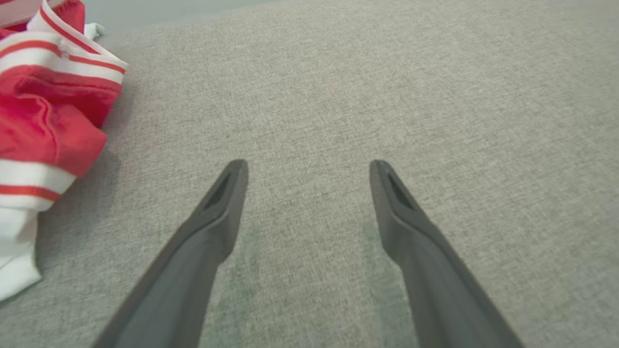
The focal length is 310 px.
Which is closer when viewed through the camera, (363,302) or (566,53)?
(363,302)

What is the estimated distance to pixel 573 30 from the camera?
212mm

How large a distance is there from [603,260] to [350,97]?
0.129 meters

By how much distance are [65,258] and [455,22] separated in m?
0.275

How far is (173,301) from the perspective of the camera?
2.54 inches

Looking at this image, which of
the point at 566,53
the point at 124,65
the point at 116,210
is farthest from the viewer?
the point at 566,53

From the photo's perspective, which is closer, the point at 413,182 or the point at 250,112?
the point at 413,182

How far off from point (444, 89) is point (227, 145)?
125 millimetres

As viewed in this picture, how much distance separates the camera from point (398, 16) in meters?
0.230

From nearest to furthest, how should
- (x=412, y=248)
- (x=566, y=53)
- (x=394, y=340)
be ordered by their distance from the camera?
1. (x=412, y=248)
2. (x=394, y=340)
3. (x=566, y=53)

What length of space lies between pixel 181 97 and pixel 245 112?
0.146 feet

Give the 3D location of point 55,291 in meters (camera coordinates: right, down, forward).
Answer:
(-0.094, 0.044, 0.109)

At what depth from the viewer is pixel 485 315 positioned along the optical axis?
0.063 metres

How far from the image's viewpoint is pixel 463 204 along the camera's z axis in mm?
128

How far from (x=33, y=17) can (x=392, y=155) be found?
217 mm

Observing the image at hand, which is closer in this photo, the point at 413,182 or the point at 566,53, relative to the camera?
the point at 413,182

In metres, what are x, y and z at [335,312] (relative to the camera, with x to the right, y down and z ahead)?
(0.009, 0.047, 0.106)

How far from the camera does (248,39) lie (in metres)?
0.219

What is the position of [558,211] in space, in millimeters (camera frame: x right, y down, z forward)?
(102, 15, 125)

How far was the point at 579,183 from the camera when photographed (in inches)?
5.20

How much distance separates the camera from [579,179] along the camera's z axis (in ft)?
0.437

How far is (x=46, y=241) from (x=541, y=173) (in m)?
0.215

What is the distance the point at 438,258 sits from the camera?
0.075 meters
